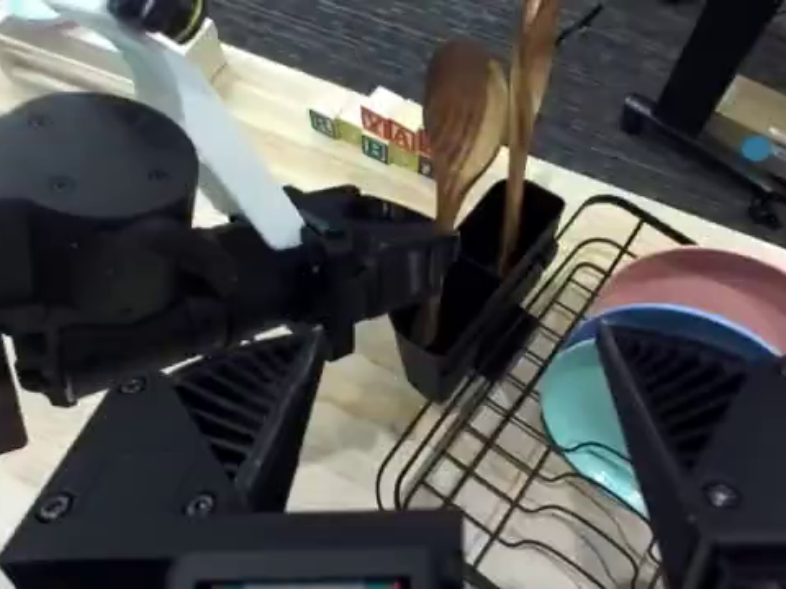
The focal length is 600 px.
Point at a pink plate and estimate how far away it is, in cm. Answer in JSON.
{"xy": [714, 280], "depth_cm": 42.3}
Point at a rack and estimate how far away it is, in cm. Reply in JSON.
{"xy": [557, 537], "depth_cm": 44.6}
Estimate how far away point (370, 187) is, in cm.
58.7
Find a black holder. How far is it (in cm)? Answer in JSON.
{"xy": [474, 334], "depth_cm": 39.4}
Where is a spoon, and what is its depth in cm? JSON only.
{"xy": [536, 40], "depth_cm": 39.1}
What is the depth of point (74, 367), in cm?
23.0
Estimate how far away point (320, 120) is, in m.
0.597
